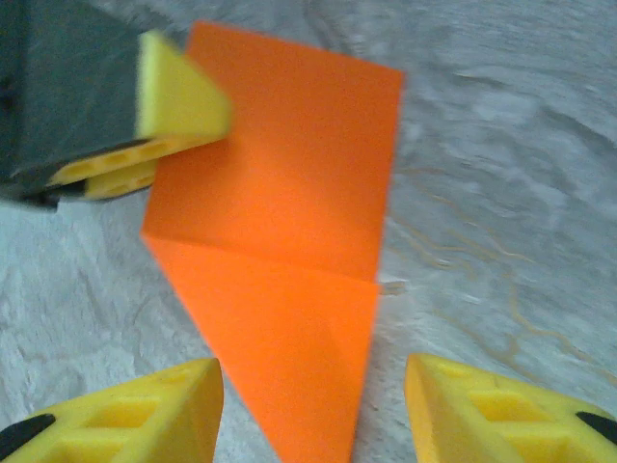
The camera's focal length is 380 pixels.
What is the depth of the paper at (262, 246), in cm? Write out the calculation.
Real size ≈ 15.0 cm
Endpoints: (239, 393), (295, 43)
Size in pixels = √((295 − 239)² + (393 − 43)²) = 354 px
Distance = focal length × real size / size in pixels = 380 × 15.0 / 354 = 16.1 cm
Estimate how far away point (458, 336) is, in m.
0.141
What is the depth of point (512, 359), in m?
0.132
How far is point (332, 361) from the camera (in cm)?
13.9
